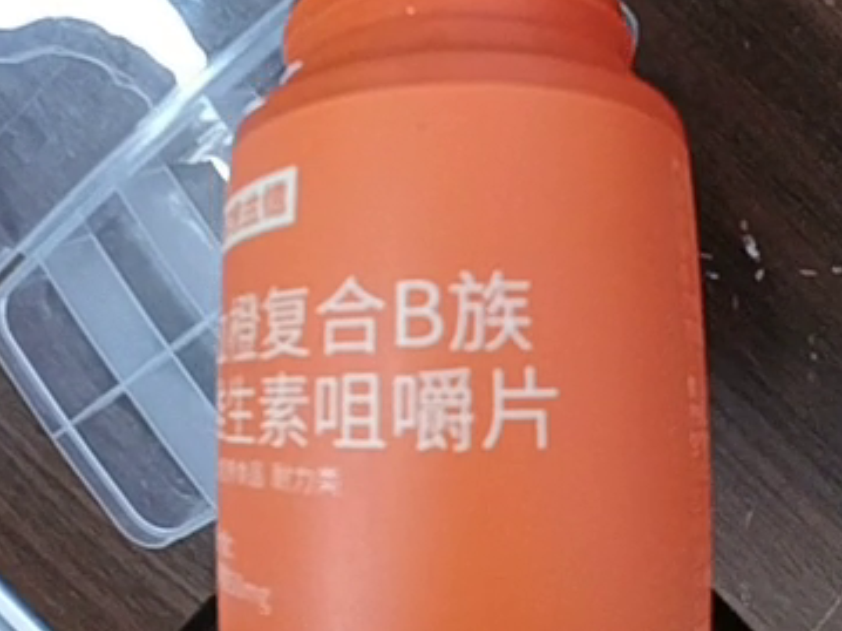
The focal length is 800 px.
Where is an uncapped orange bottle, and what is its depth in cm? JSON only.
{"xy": [463, 357], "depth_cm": 6.0}
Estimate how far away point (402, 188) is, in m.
0.065
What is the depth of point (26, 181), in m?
0.160
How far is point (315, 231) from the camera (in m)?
0.066
